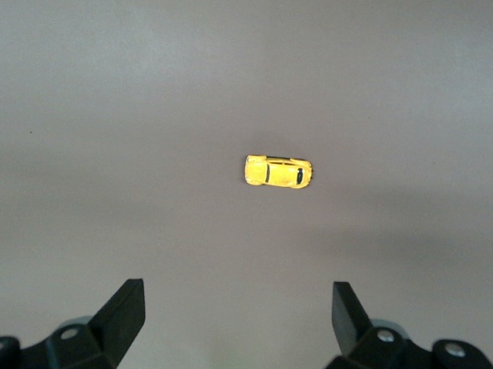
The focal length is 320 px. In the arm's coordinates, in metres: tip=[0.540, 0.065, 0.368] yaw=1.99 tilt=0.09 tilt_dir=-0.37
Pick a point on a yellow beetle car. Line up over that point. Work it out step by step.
Yellow beetle car: pixel (272, 170)
Spot straight below the gripper: (266, 171)
Offset right in the picture ≈ 0.008 m
Offset up in the picture ≈ 0.002 m
Picture right, in the arm's axes = (cos(yaw), sin(yaw)) = (cos(1.99), sin(1.99)) = (-0.407, 0.913)
Picture up, in the arm's axes = (-sin(yaw), cos(yaw)) = (-0.913, -0.407)
Move = offset right * picture right + offset up * picture up = 0.008 * (-0.407, 0.913) + 0.002 * (-0.913, -0.407) = (-0.005, 0.006) m
Goal = tip + move = (0.540, 0.065) + (-0.005, 0.006) = (0.535, 0.071) m
Length of the move = sqrt((-0.005)^2 + 0.006^2) = 0.008 m
Lined up already (within 0.02 m)? 0.008 < 0.02, so yes
